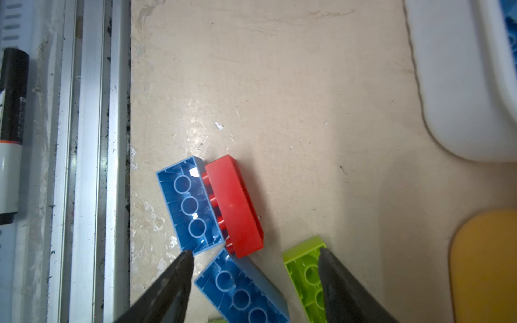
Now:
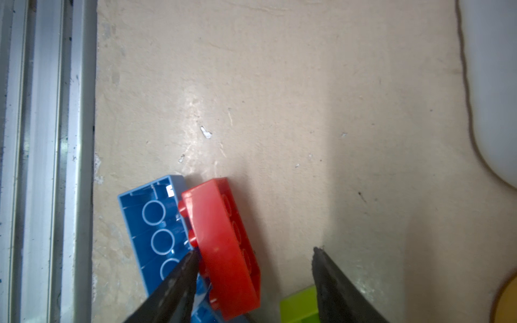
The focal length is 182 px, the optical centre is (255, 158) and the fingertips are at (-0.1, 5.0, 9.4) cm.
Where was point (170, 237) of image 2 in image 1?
[195, 203]
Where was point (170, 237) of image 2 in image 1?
[195, 202]
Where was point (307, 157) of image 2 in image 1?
[298, 140]
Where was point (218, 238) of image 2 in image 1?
[232, 197]
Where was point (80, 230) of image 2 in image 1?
[119, 207]
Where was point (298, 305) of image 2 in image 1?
[295, 252]
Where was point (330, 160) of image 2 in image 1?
[317, 142]
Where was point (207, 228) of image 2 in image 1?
[224, 190]
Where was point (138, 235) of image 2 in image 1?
[171, 202]
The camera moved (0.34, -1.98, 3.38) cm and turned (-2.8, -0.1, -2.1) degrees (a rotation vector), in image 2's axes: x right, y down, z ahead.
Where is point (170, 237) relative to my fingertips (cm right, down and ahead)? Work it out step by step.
Same point in image 1: (195, 203)
Lens distortion: small
Corrected for the turn = (195, 203) rotated by (2.8, 0.1, 2.1) degrees = (195, 191)
Shift in y = 191 - 237 = -46 px
Pixels from centre = 191 - 158 = 33 px
Depth = (focal length * move down - pixels from centre * move ahead) / shift = (182 * (-1.98) - 33 * 3.38) / (-46) = (-360.36 - 111.54) / (-46) = -471.9 / (-46) = 10.3 cm
Right of the camera ≈ -4.8 cm
Down from the camera ≈ 4.2 cm
From the fingertips = (right, down, depth) - fingertips = (-4.8, 4.2, 10.3) - (-0.1, 5.0, 9.4) = (-4.7, -0.8, 0.9) cm
Between the fingers? maybe
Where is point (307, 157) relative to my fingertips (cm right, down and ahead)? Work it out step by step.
Same point in image 1: (298, 140)
Lens distortion: small
Corrected for the turn = (298, 140) rotated by (2.8, 0.1, 2.1) degrees = (299, 133)
Shift in y = 133 - 157 = -24 px
Pixels from centre = 133 - 158 = -25 px
Depth = (focal length * move down - pixels from centre * move ahead) / shift = (182 * (-1.98) - (-25) * 3.38) / (-24) = (-360.36 - (-84.5)) / (-24) = -275.86 / (-24) = 11.5 cm
Right of the camera = (x - centre x) * depth / focal length = (307 - 255) * 11.5 / 182 = 3.3 cm
Down from the camera = (y - centre y) * depth / focal length = (157 - 158) * 11.5 / 182 = -0.1 cm
From the fingertips = (right, down, depth) - fingertips = (3.3, -0.1, 11.5) - (-0.1, 5.0, 9.4) = (3.4, -5.1, 2.1) cm
Between the fingers? no
